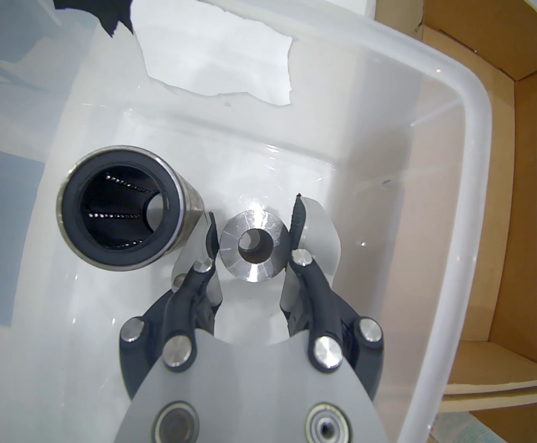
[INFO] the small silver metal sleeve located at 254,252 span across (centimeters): 4
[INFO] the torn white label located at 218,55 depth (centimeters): 9
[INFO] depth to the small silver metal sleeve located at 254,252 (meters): 0.11
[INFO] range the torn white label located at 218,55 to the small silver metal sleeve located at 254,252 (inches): 4
